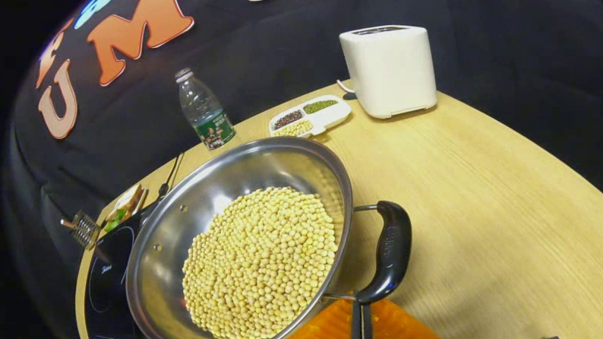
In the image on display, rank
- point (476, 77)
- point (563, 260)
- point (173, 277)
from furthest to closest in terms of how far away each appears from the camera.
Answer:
1. point (476, 77)
2. point (173, 277)
3. point (563, 260)

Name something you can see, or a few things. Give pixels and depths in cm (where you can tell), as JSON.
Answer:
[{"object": "induction cooktop", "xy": [106, 305]}, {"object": "pot", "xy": [243, 252], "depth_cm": 24.5}]

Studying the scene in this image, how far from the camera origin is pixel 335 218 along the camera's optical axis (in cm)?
22.2

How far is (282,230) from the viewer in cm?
24.6

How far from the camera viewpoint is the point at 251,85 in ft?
2.225

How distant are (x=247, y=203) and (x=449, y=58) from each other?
75.1 cm

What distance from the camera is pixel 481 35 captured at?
50.0cm

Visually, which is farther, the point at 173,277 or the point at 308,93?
the point at 308,93

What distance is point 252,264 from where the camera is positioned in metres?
0.228

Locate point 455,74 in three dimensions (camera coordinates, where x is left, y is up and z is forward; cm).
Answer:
(-46.6, 37.8, 65.0)

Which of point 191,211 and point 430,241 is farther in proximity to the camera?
point 191,211

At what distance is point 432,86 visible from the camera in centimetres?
32.4

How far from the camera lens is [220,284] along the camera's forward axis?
220 millimetres

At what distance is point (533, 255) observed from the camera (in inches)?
4.76

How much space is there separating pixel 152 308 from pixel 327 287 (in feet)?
0.684

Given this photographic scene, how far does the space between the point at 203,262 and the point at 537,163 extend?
1.337ft

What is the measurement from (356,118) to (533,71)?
550 mm

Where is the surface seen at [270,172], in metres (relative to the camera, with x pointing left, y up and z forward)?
(0.037, -0.003, 0.305)
